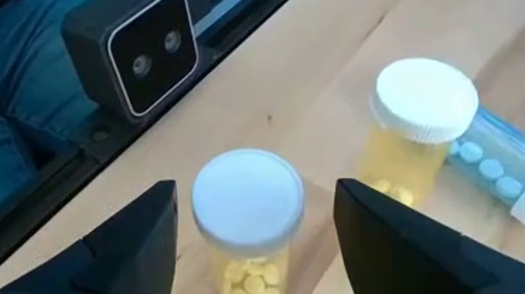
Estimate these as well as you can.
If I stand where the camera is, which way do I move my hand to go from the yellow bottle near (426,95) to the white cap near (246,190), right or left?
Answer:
Left
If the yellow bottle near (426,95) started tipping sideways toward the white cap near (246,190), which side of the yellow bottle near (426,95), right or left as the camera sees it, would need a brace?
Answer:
Left
